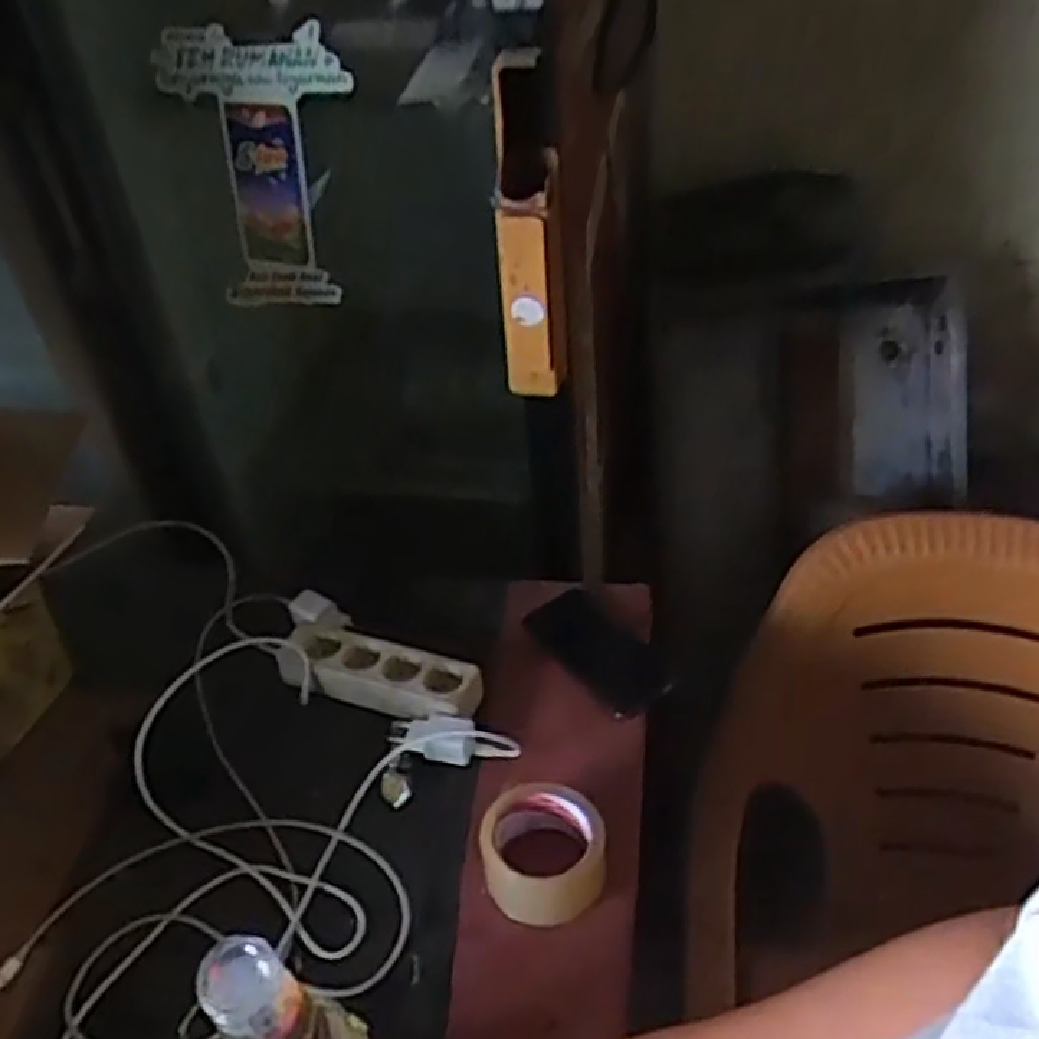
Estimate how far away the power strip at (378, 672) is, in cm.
96.9
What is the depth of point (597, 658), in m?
0.978
